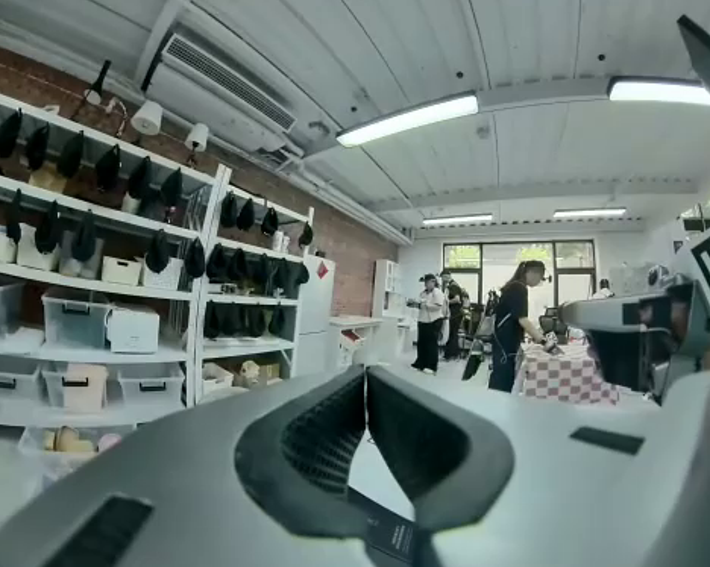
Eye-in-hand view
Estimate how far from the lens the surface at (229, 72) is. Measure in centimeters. 124.2
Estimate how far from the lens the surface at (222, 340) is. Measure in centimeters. 184.2
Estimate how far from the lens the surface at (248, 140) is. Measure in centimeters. 203.9
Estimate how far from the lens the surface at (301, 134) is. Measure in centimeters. 239.4
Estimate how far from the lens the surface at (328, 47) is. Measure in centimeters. 122.4
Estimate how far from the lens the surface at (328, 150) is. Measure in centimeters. 239.6
